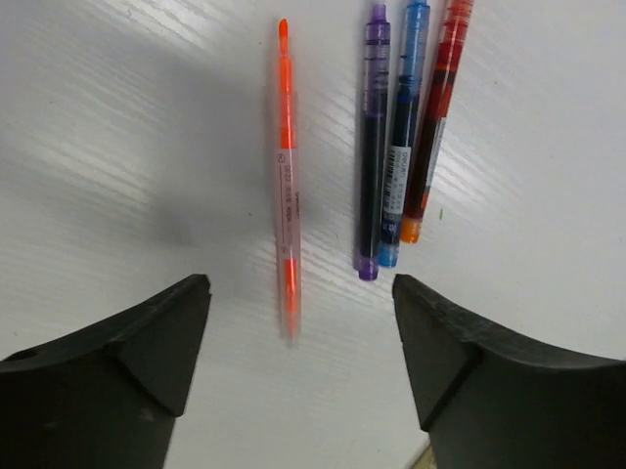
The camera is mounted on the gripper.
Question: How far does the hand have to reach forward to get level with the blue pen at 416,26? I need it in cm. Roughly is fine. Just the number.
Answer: 7

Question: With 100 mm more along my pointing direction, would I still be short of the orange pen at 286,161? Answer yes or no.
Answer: no

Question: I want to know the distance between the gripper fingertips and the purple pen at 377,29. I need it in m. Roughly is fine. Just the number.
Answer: 0.10

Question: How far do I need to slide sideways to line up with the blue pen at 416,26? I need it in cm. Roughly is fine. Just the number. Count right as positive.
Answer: 4

